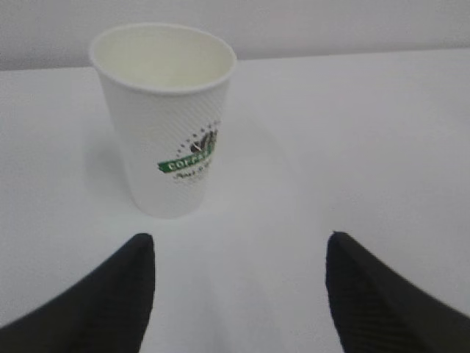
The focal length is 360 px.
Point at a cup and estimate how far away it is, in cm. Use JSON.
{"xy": [170, 125], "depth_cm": 20.1}
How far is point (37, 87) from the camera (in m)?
0.382
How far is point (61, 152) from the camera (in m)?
0.311
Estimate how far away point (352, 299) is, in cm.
9.5
